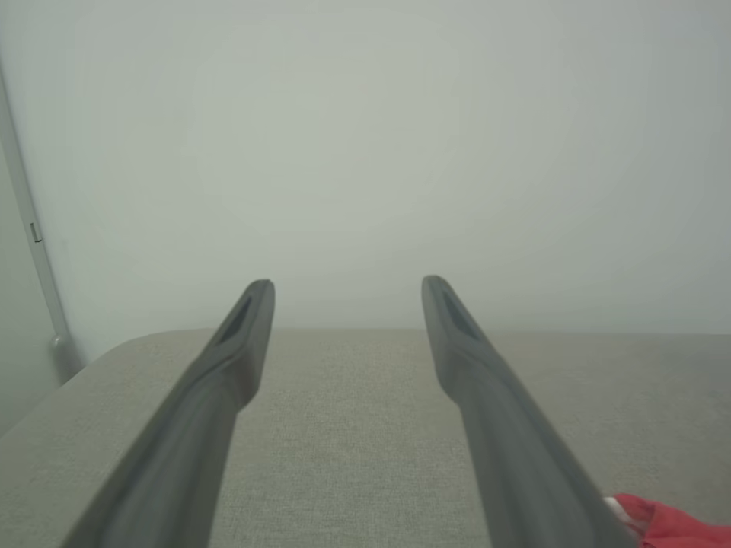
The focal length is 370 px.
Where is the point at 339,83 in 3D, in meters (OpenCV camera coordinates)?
(-0.039, -0.299, 0.575)

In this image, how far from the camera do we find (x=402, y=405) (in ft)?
1.211

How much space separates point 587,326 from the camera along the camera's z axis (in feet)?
2.347

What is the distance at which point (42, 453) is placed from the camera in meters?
0.324

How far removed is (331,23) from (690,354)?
0.670 metres

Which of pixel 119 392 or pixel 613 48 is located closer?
pixel 119 392

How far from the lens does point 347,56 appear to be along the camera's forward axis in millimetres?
562

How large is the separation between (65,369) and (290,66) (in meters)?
0.729

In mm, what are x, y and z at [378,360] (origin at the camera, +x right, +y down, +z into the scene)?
(16, 101, 447)

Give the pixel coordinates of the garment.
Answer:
(695,537)

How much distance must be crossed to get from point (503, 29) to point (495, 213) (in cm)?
28.2

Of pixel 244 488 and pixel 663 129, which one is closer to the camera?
pixel 244 488

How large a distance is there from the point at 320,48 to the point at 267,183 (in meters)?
0.227

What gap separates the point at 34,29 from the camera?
55.0 centimetres

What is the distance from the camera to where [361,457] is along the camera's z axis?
12.18 inches

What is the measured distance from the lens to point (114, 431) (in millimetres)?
345

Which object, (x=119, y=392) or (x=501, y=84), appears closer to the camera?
(x=119, y=392)

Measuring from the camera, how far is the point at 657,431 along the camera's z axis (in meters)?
0.333
